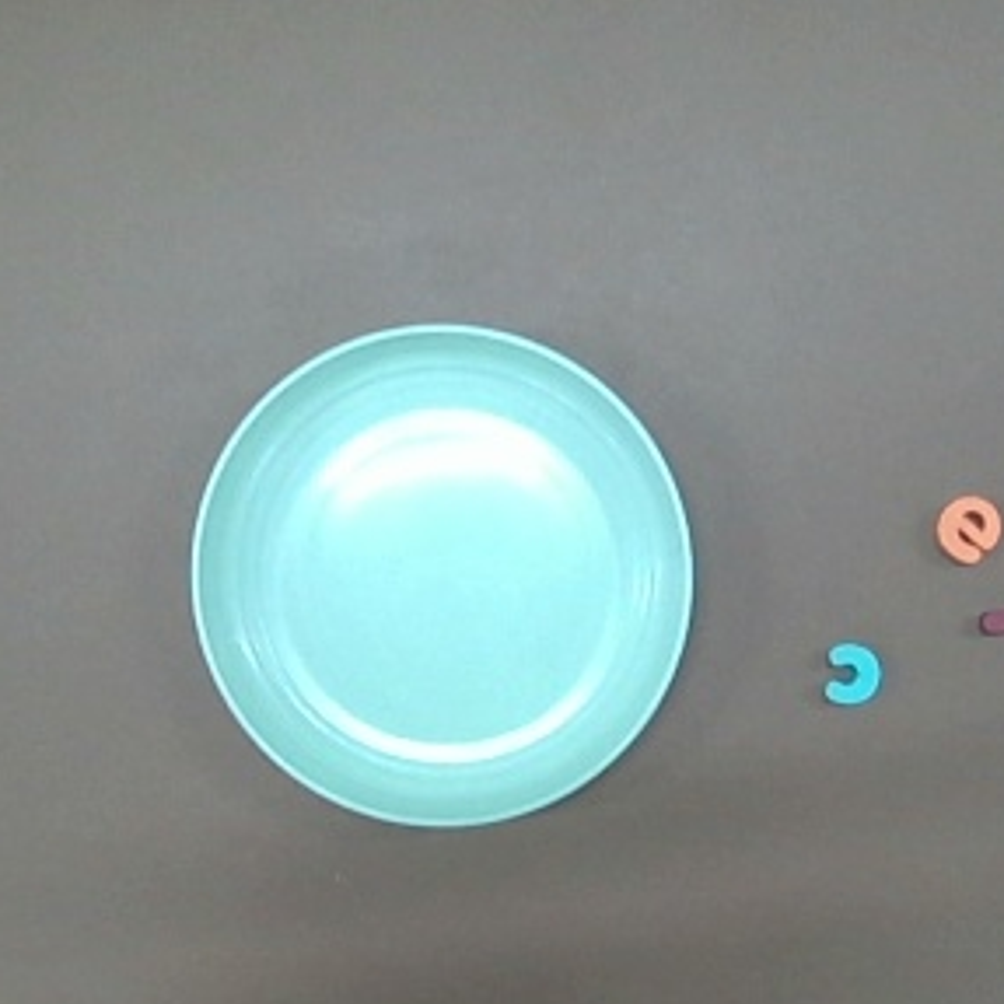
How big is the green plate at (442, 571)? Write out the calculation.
Real size ≈ 19.7 cm
Edge pixels: (442, 327), (442, 823)
Size in the image = 823 − 327 = 496 px
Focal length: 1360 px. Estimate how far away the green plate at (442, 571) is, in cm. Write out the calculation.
Distance from the camera = focal length × real size ÷ size in the image = 1360 × 19.7 ÷ 496 = 54.0 cm
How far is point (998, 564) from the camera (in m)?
0.55
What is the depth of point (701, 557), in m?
0.56
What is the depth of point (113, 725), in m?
0.57
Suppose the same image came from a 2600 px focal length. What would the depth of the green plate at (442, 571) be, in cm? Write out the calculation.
Distance from the camera = focal length × real size ÷ size in the image = 2600 × 19.7 ÷ 496 = 103.3 cm
